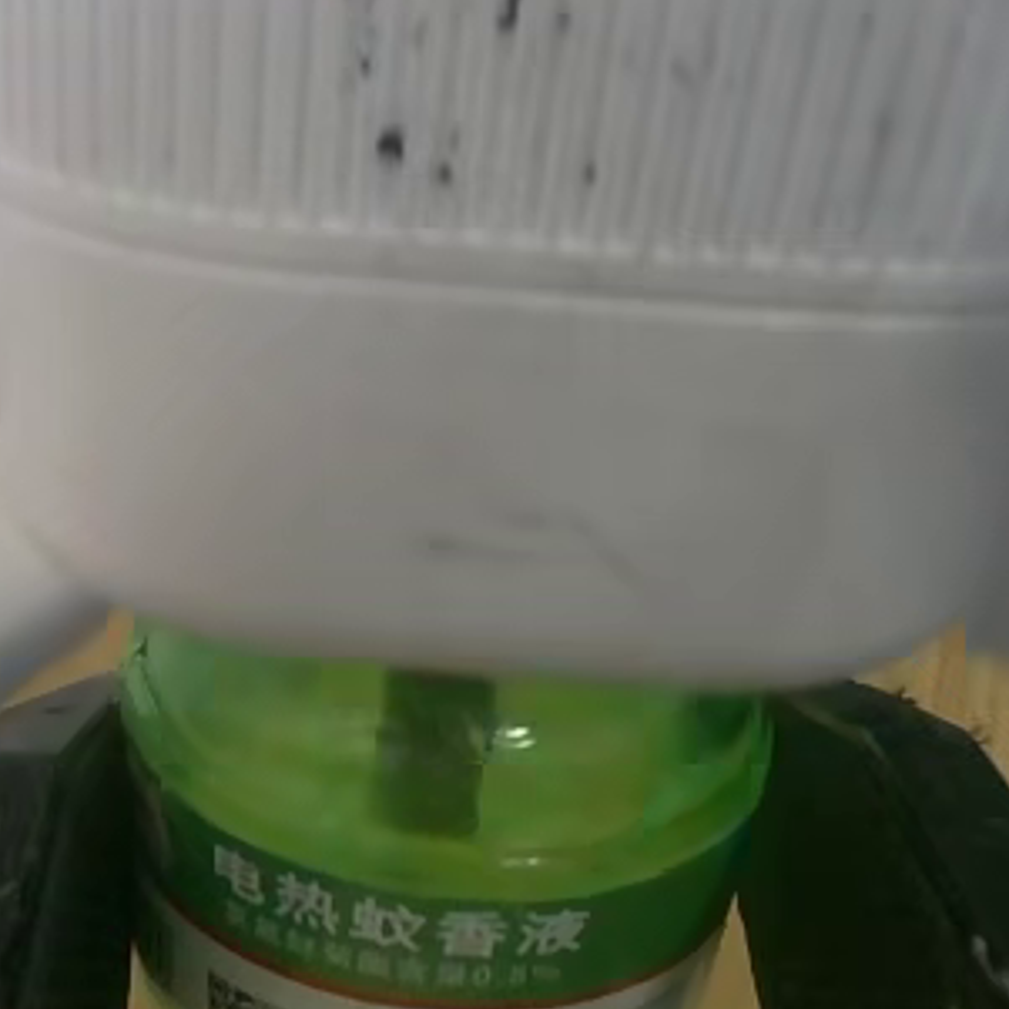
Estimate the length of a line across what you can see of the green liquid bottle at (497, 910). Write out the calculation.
Real size ≈ 3.5 cm
Edge pixels: (137, 867), (719, 938)
Size in pixels = √((719 − 137)² + (938 − 867)²) = 586 px
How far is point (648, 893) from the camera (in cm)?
7.1
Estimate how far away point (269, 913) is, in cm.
7.1
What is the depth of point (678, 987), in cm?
7.8
